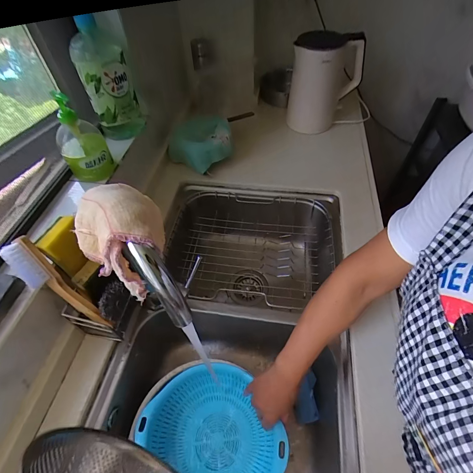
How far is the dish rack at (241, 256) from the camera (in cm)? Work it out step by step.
Endpoints: (165, 250), (336, 250)
Physical size: about 42.1 cm
Size in pixels = 336 - 165 = 171 px
Focal length: about 280 px
Distance from the camera = focal length * physical size / size in pixels = 280 * 42.1 / 171 = 68.9 cm
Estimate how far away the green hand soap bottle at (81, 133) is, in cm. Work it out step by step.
Endpoints: (55, 91), (101, 181)
Physical size: about 18.3 cm
Size in pixels = sqrt((101 - 55)^2 + (181 - 91)^2) = 101 px
Distance from the camera = focal length * physical size / size in pixels = 280 * 18.3 / 101 = 50.7 cm
